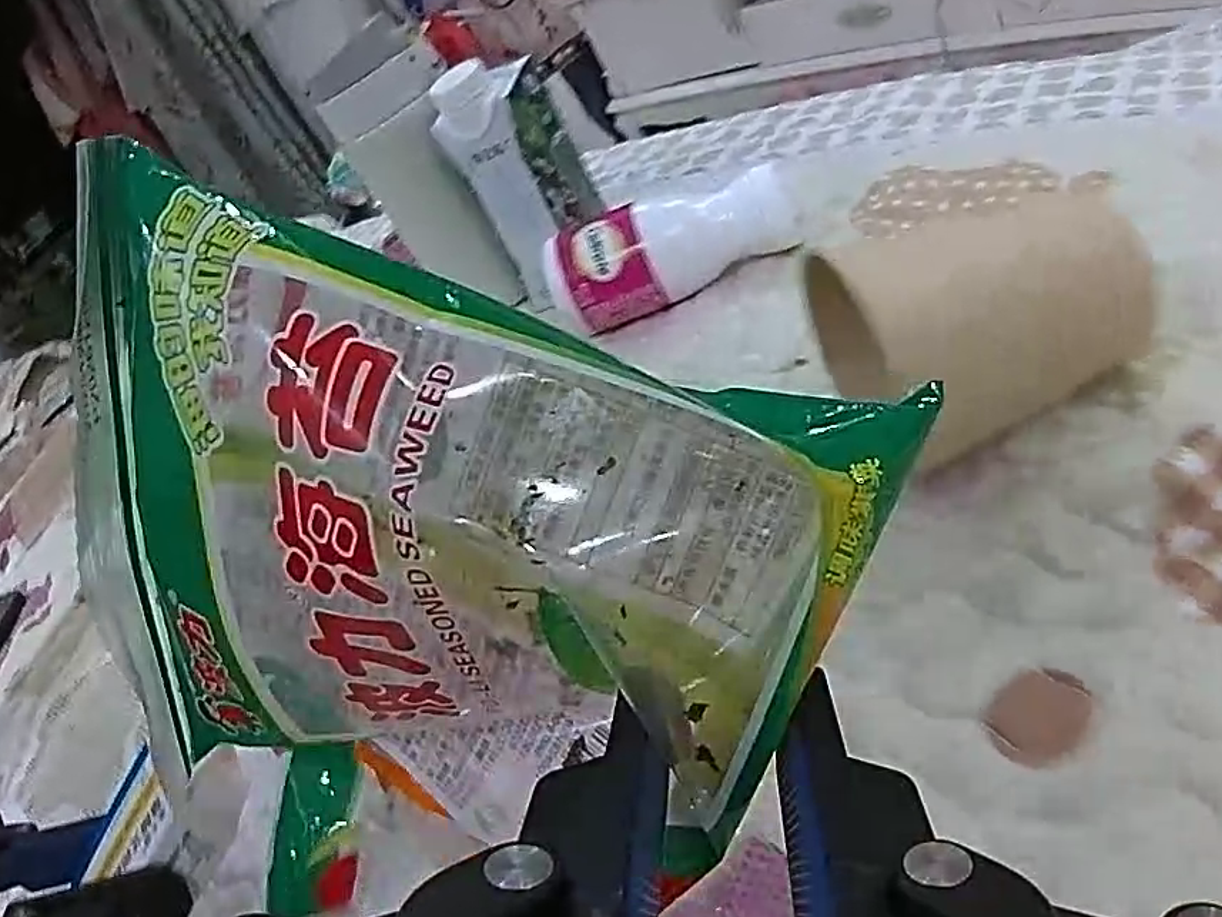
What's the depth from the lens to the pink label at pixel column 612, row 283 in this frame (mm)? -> 376 mm
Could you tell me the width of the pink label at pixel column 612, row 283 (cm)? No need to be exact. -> 4 cm
